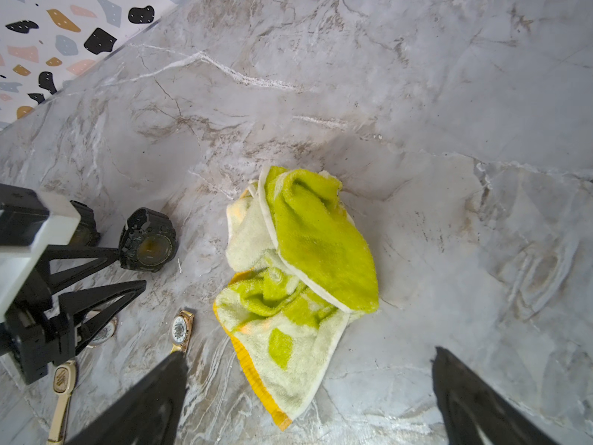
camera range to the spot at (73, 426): 13 inches
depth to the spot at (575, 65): 8 inches
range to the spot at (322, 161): 11 inches
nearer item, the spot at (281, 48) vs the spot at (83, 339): the spot at (83, 339)
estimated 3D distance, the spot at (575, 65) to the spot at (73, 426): 26 inches
